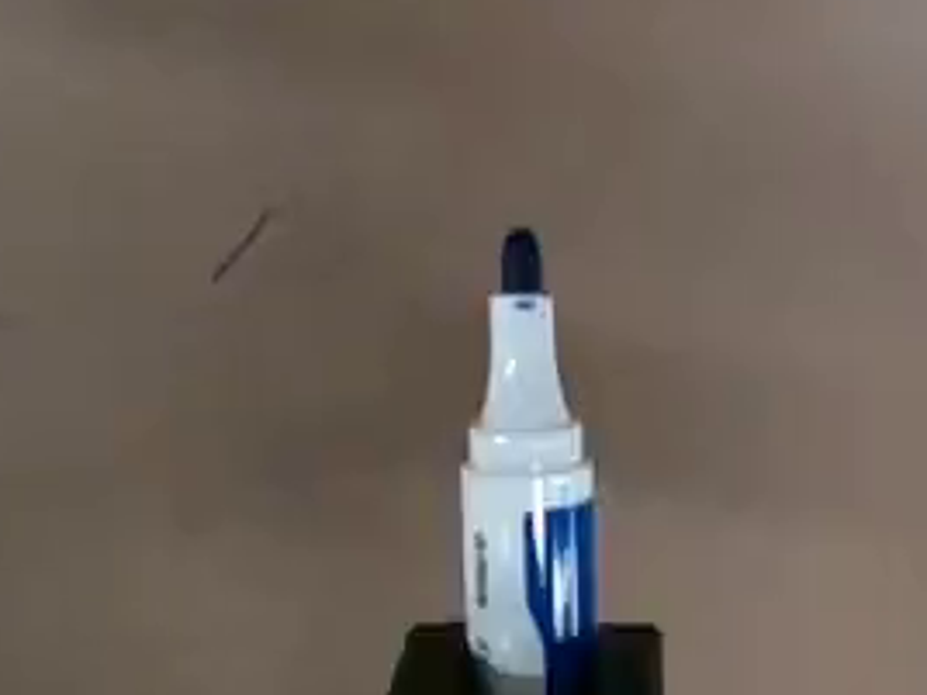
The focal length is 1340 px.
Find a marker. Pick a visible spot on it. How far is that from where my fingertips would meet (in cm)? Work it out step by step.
Where the fingertips would meet: pixel (543, 682), depth ≈ 15.6 cm
Marker: pixel (530, 482), depth ≈ 14.0 cm
Forward = object depth - fingertip depth = 14.0 - 15.6 = -1.6 cm
Right of the fingertips ≈ 0.0 cm
Down from the fingertips ≈ -2.6 cm
Distance = sqrt(forward^2 + right^2 + down^2) = sqrt((-1.6)^2 + 0.0^2 + (-2.6)^2) = 3.1 cm
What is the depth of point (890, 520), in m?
0.248
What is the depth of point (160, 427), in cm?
25.2
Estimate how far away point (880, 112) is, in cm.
23.2
